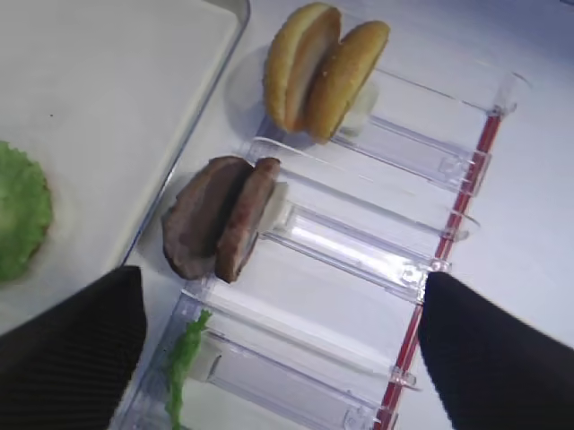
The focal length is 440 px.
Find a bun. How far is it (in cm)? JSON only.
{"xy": [309, 31], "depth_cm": 28.5}
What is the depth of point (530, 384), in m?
0.072
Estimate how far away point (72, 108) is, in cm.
37.9
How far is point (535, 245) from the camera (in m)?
0.351
